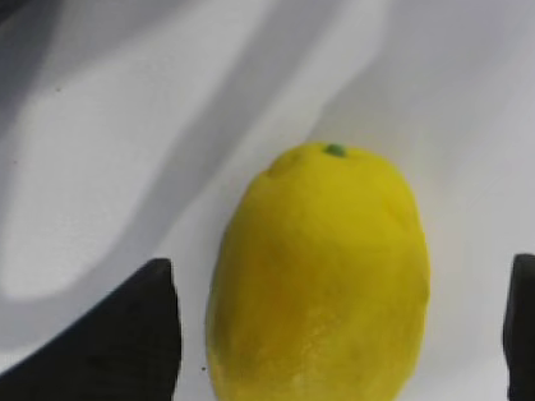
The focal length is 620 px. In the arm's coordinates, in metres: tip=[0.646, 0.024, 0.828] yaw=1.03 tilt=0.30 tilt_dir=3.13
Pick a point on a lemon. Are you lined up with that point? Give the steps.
Lemon: at (316, 294)
Spot straight below the gripper: (343, 285)
Gap right in the picture ≈ -0.006 m
Gap up in the picture ≈ -0.001 m
Picture right, in the arm's axes = (cos(yaw), sin(yaw)) = (cos(1.03), sin(1.03)) = (0.515, 0.857)
Picture up, in the arm's axes = (-sin(yaw), cos(yaw)) = (-0.857, 0.515)
Move = gap right × picture right + gap up × picture up = -0.006 × (0.515, 0.857) + (-0.001) × (-0.857, 0.515) = (-0.002, -0.006) m
Goal = tip + move = (0.646, 0.024) + (-0.002, -0.006) = (0.644, 0.018) m
Distance to move = √((-0.002)² + (-0.006)²) = 0.006 m
Lined up (within 0.02 m)? 0.006 < 0.02, so yes
